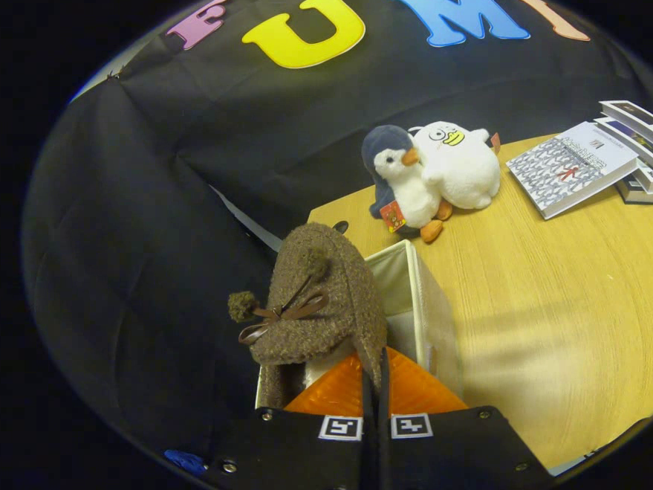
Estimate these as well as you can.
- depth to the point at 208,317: 73.1 centimeters
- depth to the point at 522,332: 22.8 centimeters
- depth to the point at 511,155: 41.2 centimeters
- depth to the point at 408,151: 34.3 centimeters
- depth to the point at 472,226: 38.7 centimeters
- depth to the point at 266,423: 6.3 centimeters
